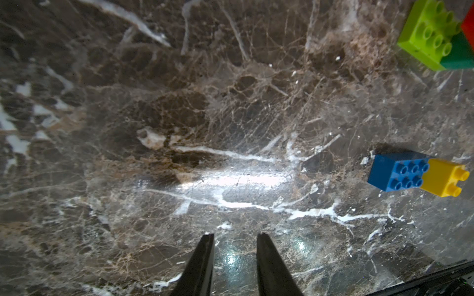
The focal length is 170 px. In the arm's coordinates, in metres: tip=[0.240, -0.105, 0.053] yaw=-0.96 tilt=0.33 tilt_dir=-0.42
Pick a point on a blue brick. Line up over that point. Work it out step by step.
Blue brick: at (397, 171)
Spot straight below the gripper: (219, 196)
Gap right in the picture ≈ 0.172 m
Gap up in the picture ≈ 0.009 m
Picture right, in the arm's axes = (cos(yaw), sin(yaw)) = (cos(-0.96), sin(-0.96)) = (0.574, -0.819)
Picture up, in the arm's axes = (-sin(yaw), cos(yaw)) = (0.819, 0.574)
Move = gap right · picture right + gap up · picture up = 0.172 · (0.574, -0.819) + 0.009 · (0.819, 0.574) = (0.106, -0.136) m
New position = tip + move = (0.240, -0.105) + (0.106, -0.136) = (0.346, -0.241) m
Length of the move = √(0.106² + (-0.136)²) = 0.172 m
Lined up before moving (within 0.02 m)? 0.172 ≥ 0.02, so no
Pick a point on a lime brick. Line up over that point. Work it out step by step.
Lime brick: at (417, 34)
Spot straight below the gripper: (219, 196)
Gap right in the picture ≈ 0.165 m
Gap up in the picture ≈ 0.120 m
Picture right, in the arm's axes = (cos(yaw), sin(yaw)) = (cos(-0.96), sin(-0.96)) = (0.574, -0.819)
Picture up, in the arm's axes = (-sin(yaw), cos(yaw)) = (0.819, 0.574)
Move = gap right · picture right + gap up · picture up = 0.165 · (0.574, -0.819) + 0.120 · (0.819, 0.574) = (0.193, -0.066) m
New position = tip + move = (0.240, -0.105) + (0.193, -0.066) = (0.433, -0.171) m
Length of the move = √(0.193² + (-0.066)²) = 0.204 m
Lined up before moving (within 0.02 m)? 0.204 ≥ 0.02, so no
